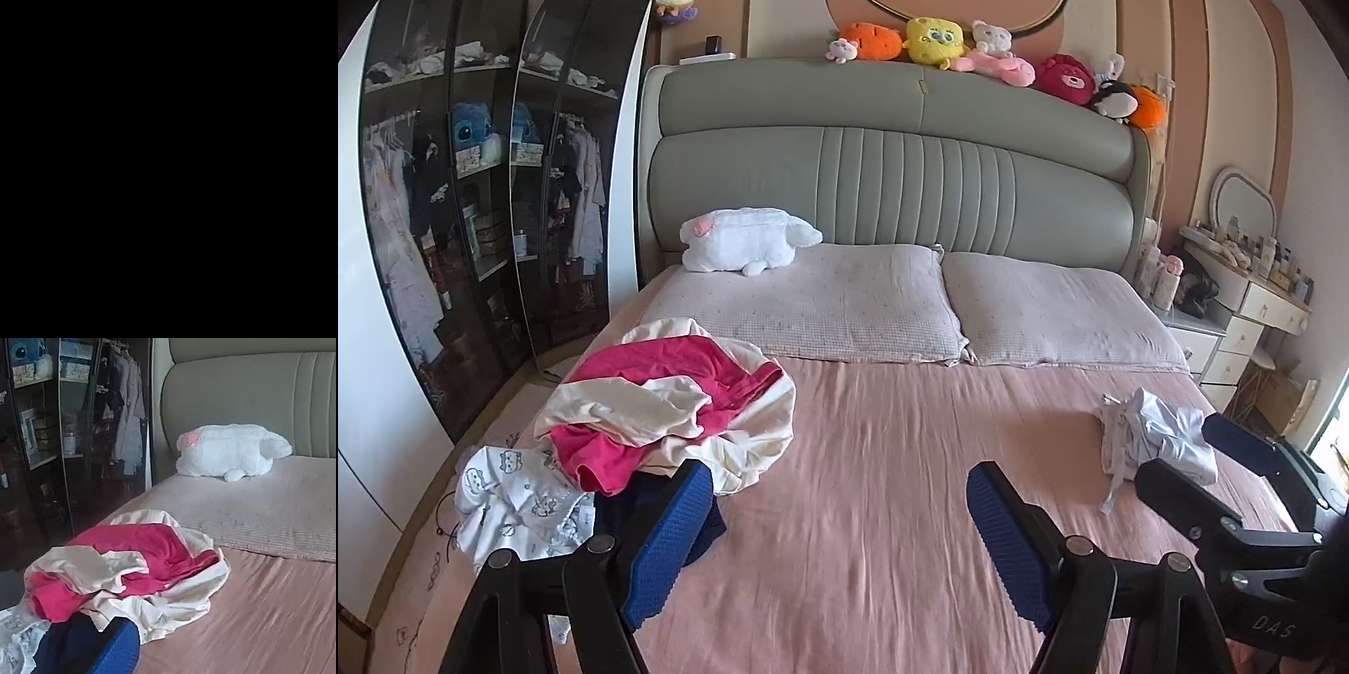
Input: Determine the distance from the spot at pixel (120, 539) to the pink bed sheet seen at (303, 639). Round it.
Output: roughly 45 cm
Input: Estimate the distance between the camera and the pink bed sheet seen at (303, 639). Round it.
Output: roughly 49 cm
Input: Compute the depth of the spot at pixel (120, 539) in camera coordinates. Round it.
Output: roughly 79 cm
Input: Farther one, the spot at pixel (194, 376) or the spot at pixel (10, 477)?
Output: the spot at pixel (10, 477)
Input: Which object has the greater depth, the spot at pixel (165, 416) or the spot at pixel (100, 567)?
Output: the spot at pixel (165, 416)
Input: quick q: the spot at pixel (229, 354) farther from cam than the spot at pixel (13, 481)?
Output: no
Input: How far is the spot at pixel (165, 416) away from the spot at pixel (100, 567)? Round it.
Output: roughly 76 cm
